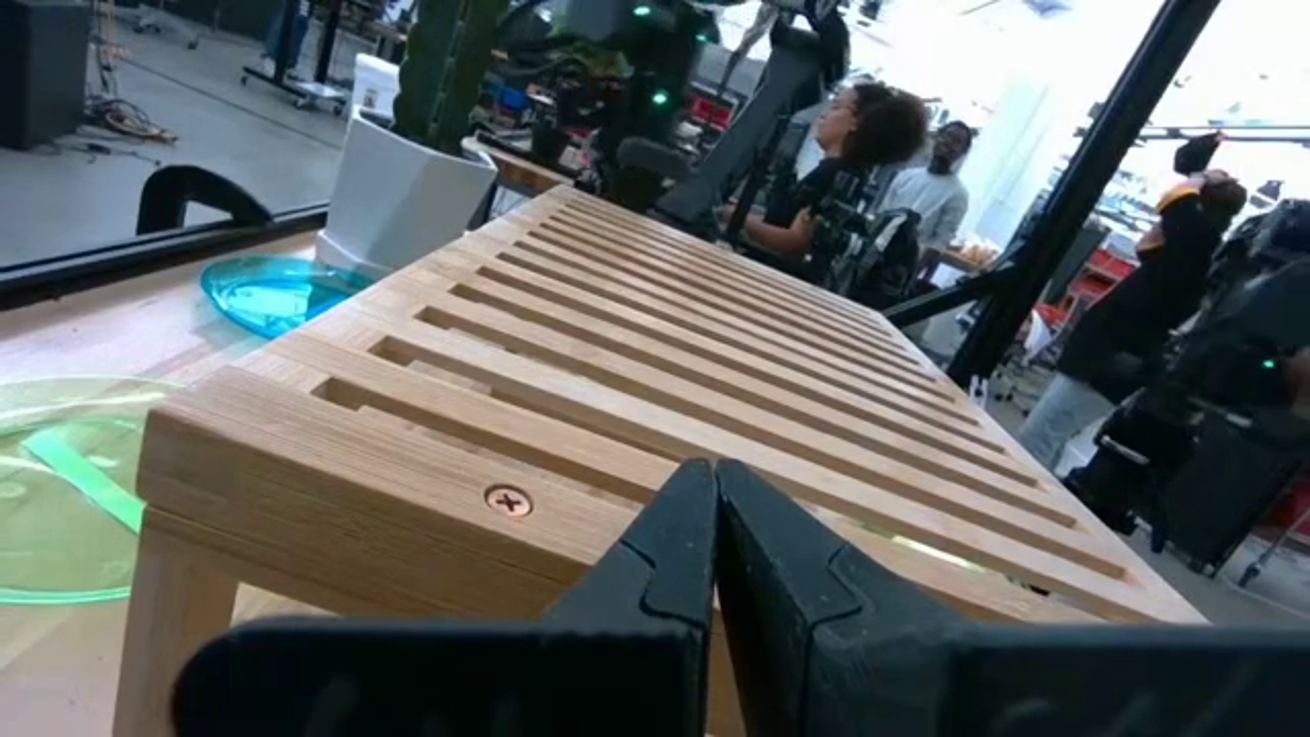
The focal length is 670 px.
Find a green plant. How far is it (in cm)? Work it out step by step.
Pixel: (453, 31)
Edge pixels: (406, 56), (482, 79)
Size in the image = √((482 − 406)² + (79 − 56)²) = 79 px
Physical size ≈ 6.7 cm
Depth = focal length × physical size ÷ size in the image = 670 × 6.7 ÷ 79 = 56.8 cm
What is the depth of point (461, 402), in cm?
14.4
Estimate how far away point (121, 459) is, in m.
0.312
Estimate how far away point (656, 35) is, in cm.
54.2
